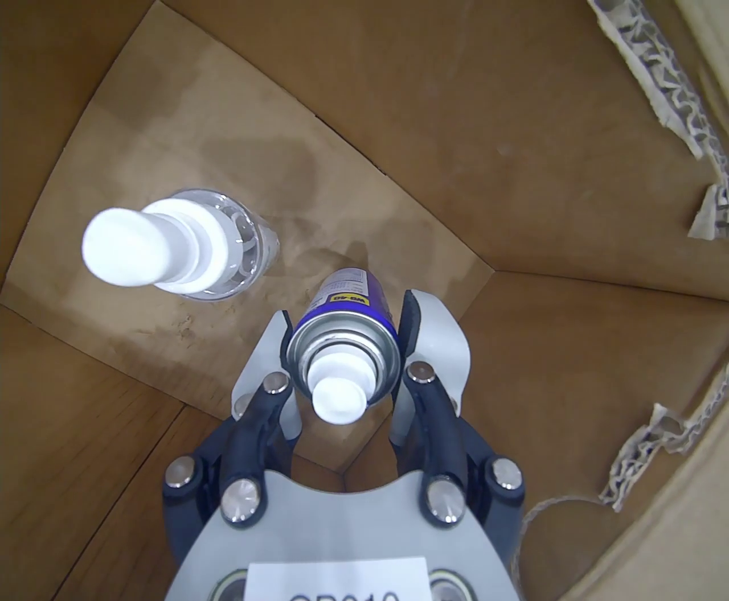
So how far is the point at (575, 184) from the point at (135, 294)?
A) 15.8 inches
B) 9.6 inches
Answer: B
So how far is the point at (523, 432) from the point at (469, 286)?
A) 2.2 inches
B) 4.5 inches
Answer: B
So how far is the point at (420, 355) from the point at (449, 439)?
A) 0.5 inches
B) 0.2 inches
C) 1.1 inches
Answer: C
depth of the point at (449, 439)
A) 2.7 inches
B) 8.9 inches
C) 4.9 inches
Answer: A
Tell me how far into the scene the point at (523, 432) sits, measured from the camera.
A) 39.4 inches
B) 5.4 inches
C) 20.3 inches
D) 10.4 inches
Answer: B
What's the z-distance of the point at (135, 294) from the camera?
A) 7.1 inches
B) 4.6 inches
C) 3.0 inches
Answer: A
